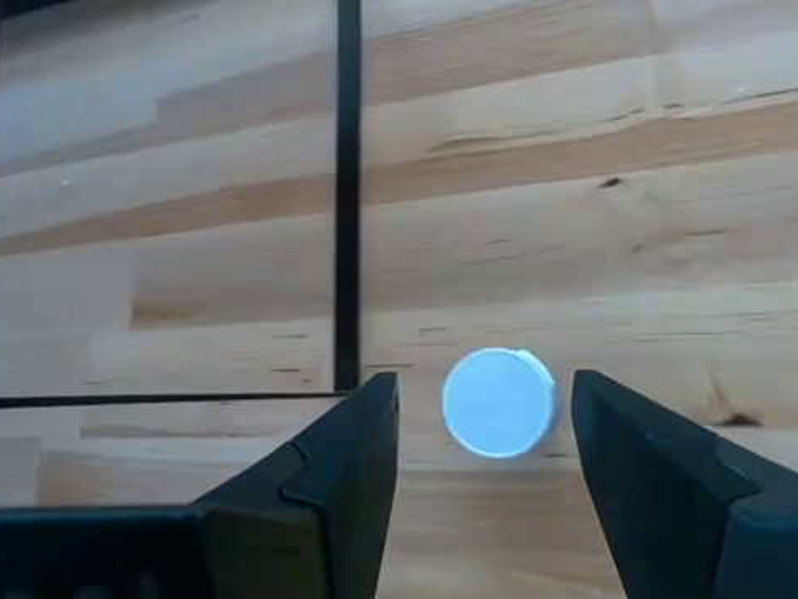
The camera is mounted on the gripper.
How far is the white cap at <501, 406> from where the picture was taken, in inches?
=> 5.0 inches
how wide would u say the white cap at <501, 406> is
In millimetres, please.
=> 27 millimetres
